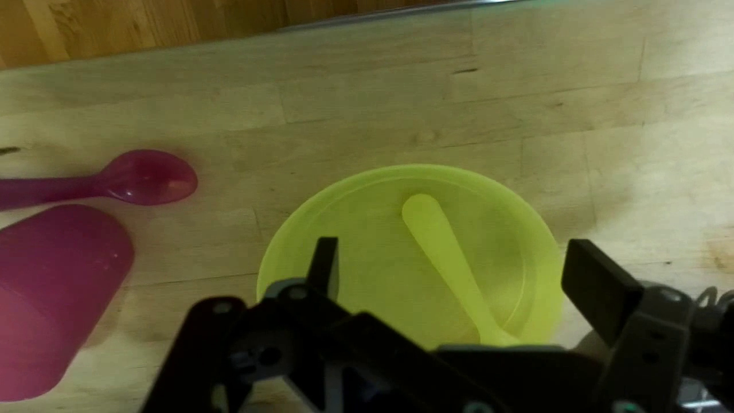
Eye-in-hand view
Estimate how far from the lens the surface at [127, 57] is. around 0.212 m
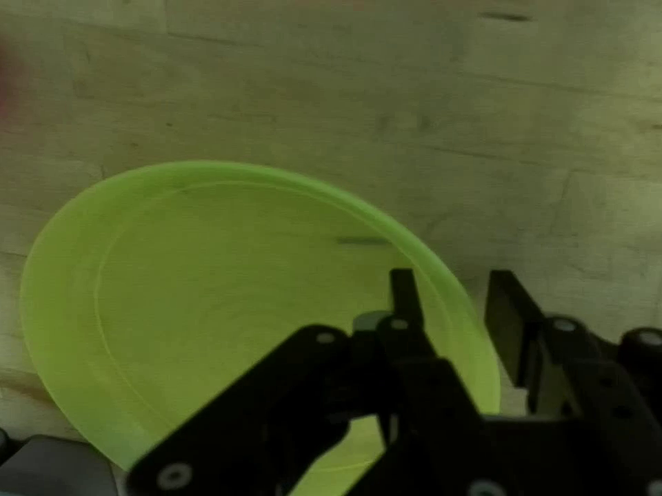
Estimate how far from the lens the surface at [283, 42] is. around 0.147 m
